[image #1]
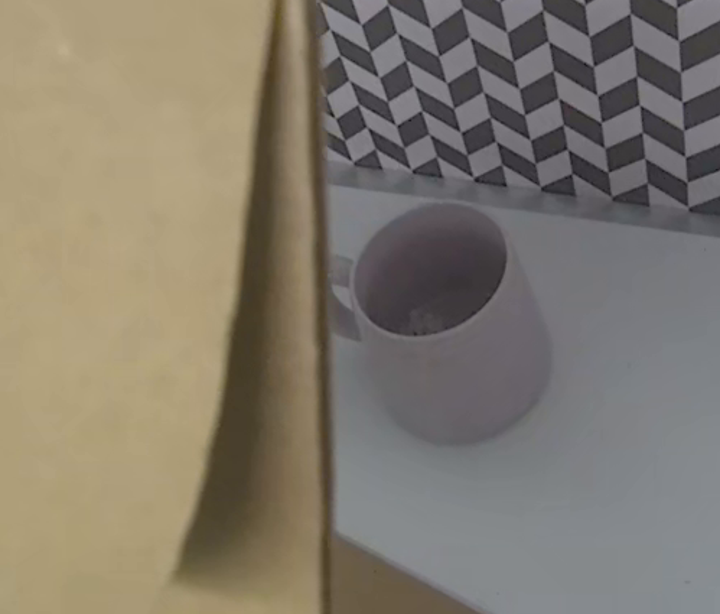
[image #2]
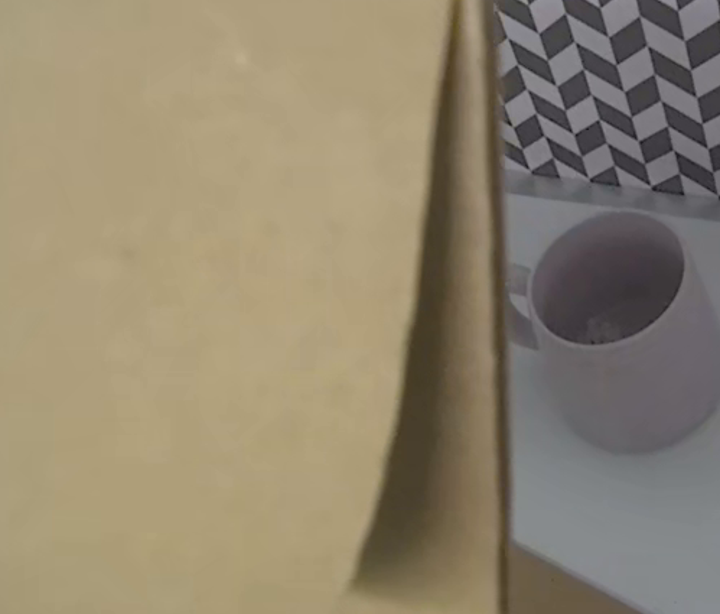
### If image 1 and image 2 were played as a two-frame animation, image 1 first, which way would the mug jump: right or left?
Right

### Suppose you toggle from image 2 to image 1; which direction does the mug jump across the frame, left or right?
Left

